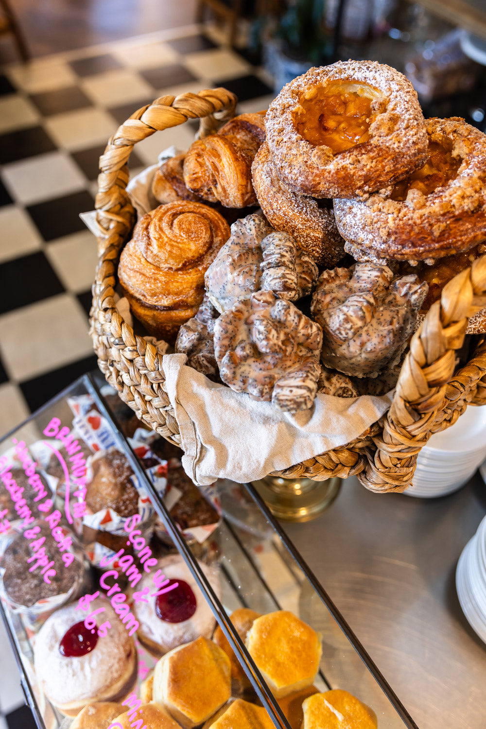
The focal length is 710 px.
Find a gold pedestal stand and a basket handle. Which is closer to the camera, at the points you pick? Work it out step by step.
Gold pedestal stand: at (297, 496), depth ≈ 66.9 cm
Basket handle: at (134, 133), depth ≈ 57.9 cm
Comparison: 57.9 < 66.9
Closer: basket handle
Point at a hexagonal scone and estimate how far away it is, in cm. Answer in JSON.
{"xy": [284, 651], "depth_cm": 57.0}
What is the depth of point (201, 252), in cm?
61.4
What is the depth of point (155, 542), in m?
0.651
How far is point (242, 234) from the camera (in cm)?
56.0
